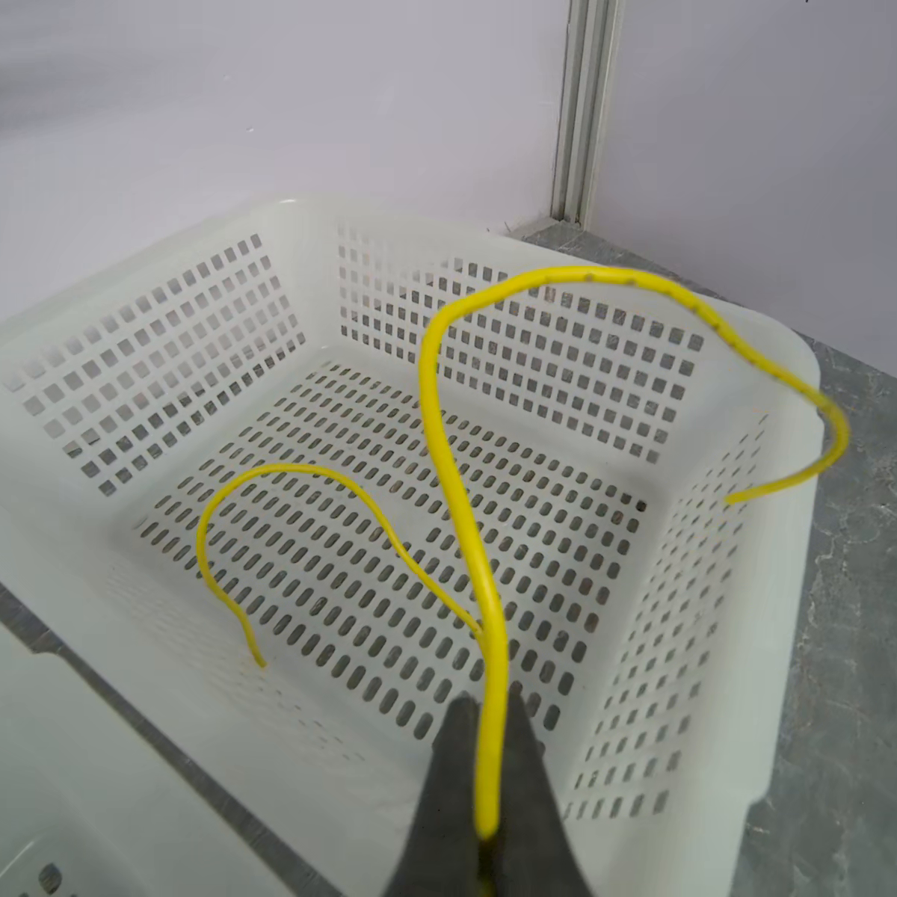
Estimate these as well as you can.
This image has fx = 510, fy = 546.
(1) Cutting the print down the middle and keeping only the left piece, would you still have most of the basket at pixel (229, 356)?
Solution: yes
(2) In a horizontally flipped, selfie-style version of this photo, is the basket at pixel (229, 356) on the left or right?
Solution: right
